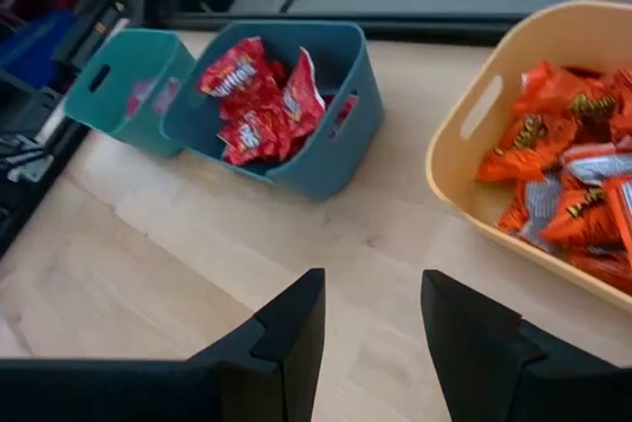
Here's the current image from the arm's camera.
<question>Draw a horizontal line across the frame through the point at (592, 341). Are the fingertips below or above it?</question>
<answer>Above.</answer>
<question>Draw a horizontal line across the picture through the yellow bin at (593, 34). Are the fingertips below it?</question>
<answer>Yes.</answer>
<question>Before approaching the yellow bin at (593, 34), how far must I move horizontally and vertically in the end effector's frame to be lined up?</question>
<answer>Right: 14.0 centimetres; up: 7.7 centimetres.</answer>
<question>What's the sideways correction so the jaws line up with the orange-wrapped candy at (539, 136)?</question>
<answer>Right: 11.9 centimetres.</answer>
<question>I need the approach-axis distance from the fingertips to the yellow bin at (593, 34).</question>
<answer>15.4 centimetres.</answer>
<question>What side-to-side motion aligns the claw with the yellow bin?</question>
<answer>Right: 14.0 centimetres.</answer>
